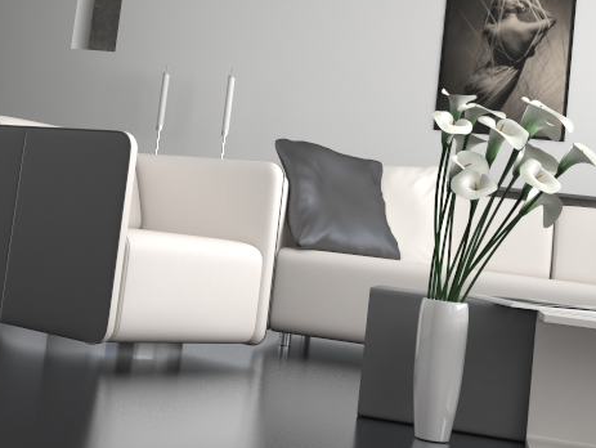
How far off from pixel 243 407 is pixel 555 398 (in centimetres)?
73

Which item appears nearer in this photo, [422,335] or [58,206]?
[422,335]

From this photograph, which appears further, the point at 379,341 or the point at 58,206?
the point at 58,206

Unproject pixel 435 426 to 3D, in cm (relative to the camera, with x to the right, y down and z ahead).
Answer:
(30, 45, 262)

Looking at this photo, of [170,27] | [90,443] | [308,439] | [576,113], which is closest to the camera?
[90,443]

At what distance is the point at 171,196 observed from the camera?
4.04 meters

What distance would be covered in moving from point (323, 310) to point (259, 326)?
0.65 meters

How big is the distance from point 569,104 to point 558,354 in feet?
13.6

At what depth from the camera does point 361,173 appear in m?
4.78

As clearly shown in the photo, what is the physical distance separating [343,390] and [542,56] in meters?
3.89

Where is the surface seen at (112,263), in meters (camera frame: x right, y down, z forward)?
(-0.53, 0.11, 3.21)

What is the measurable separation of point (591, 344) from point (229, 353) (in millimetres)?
1525

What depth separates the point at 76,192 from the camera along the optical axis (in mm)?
3314

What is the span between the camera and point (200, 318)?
11.6 feet

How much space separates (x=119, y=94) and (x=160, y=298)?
13.2ft

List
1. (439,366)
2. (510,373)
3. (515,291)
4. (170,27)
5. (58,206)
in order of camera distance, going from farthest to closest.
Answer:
(170,27)
(515,291)
(58,206)
(510,373)
(439,366)

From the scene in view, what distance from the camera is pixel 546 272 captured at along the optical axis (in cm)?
483

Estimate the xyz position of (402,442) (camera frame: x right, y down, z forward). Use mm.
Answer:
(223, 470, 2565)

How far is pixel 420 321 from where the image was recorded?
2.65m

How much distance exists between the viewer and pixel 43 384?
2.68m

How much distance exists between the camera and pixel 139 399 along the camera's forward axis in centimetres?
265

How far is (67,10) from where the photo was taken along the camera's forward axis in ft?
23.9

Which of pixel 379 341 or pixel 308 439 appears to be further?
pixel 379 341
